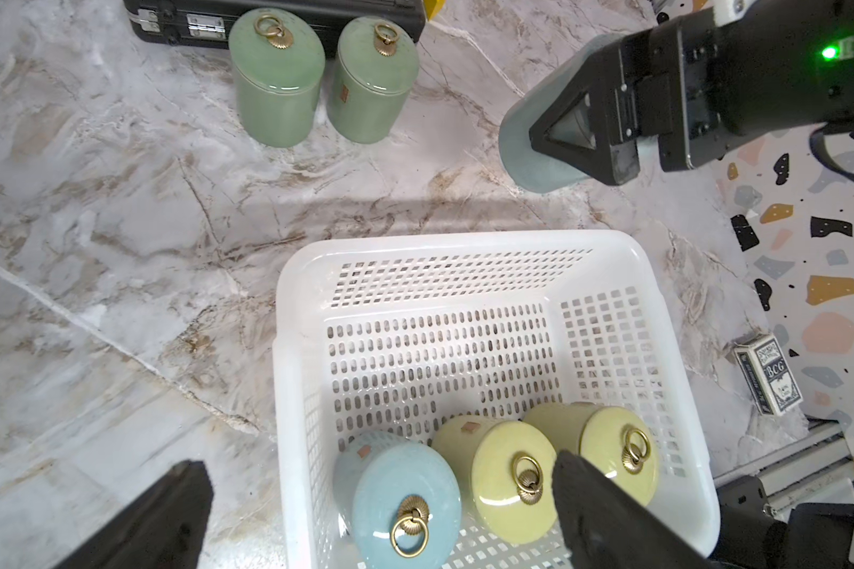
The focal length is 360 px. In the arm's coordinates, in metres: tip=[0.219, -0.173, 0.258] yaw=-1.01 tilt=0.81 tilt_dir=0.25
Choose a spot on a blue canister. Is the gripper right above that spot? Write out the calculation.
Blue canister: at (396, 487)
Going straight down, the gripper lands at: (310, 422)
Gap right in the picture ≈ 0.059 m
Gap up in the picture ≈ -0.039 m
Picture right, in the arm's axes = (cos(yaw), sin(yaw)) = (cos(-1.01), sin(-1.01)) = (0.532, -0.847)
Picture up, in the arm's axes = (-sin(yaw), cos(yaw)) = (0.847, 0.532)
Move = gap right × picture right + gap up × picture up = 0.059 × (0.532, -0.847) + (-0.039) × (0.847, 0.532) = (-0.002, -0.071) m
Target = tip + move = (0.219, -0.173) + (-0.002, -0.071) = (0.217, -0.244) m
Distance to move = √((-0.002)² + (-0.071)²) = 0.071 m
Lined up (within 0.02 m)? 0.071 ≥ 0.02, so no
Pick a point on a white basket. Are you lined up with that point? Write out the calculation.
White basket: at (428, 329)
Going straight down, the gripper lands at: (310, 422)
Gap right in the picture ≈ 0.127 m
Gap up in the picture ≈ 0.073 m
Picture right, in the arm's axes = (cos(yaw), sin(yaw)) = (cos(-1.01), sin(-1.01)) = (0.532, -0.847)
Picture up, in the arm's axes = (-sin(yaw), cos(yaw)) = (0.847, 0.532)
Move = gap right × picture right + gap up × picture up = 0.127 × (0.532, -0.847) + 0.073 × (0.847, 0.532) = (0.129, -0.069) m
Target = tip + move = (0.219, -0.173) + (0.129, -0.069) = (0.348, -0.242) m
Distance to move = √(0.129² + (-0.069)²) = 0.146 m
Lined up (within 0.02 m)? 0.146 ≥ 0.02, so no
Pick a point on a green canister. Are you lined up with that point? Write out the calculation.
Green canister: at (276, 47)
Going straight down, the gripper lands at: (310, 422)
Gap right in the picture ≈ -0.044 m
Gap up in the picture ≈ 0.270 m
Picture right, in the arm's axes = (cos(yaw), sin(yaw)) = (cos(-1.01), sin(-1.01)) = (0.532, -0.847)
Picture up, in the arm's axes = (-sin(yaw), cos(yaw)) = (0.847, 0.532)
Move = gap right × picture right + gap up × picture up = -0.044 × (0.532, -0.847) + 0.270 × (0.847, 0.532) = (0.205, 0.181) m
Target = tip + move = (0.219, -0.173) + (0.205, 0.181) = (0.424, 0.008) m
Distance to move = √(0.205² + 0.181²) = 0.273 m
Lined up (within 0.02 m)? 0.273 ≥ 0.02, so no
